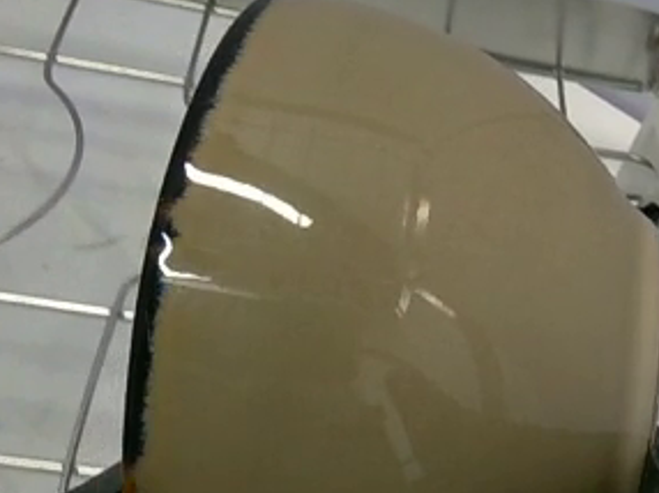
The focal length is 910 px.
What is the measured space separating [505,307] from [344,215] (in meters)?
0.02

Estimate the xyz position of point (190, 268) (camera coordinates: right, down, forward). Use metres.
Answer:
(-0.014, 0.002, 0.098)

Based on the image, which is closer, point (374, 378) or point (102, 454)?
point (374, 378)

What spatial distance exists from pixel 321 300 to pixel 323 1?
48mm

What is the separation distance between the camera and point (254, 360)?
0.10 m

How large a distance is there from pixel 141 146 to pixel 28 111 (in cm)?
4.0

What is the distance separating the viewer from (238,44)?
0.379 ft

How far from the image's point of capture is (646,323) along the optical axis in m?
0.12

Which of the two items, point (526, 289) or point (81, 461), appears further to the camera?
point (81, 461)

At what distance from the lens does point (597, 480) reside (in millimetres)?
110

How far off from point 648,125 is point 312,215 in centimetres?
22.6

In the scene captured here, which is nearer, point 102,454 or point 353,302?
point 353,302

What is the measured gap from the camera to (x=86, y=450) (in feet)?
0.83

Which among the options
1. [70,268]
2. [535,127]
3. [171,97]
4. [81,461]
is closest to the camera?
[535,127]

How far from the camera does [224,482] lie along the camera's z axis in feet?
0.31

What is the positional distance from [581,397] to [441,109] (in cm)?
4.0

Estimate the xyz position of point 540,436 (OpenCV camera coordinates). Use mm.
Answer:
(25, 23, 105)

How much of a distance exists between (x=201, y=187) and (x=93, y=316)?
19.1 cm

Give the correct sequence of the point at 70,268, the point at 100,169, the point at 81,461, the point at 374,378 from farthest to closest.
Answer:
the point at 100,169
the point at 70,268
the point at 81,461
the point at 374,378

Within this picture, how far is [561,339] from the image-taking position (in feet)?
0.36

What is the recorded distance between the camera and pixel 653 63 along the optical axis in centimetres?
28.7

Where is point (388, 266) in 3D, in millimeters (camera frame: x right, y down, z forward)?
(7, 2, 101)

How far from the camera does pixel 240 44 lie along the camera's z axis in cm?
11.5
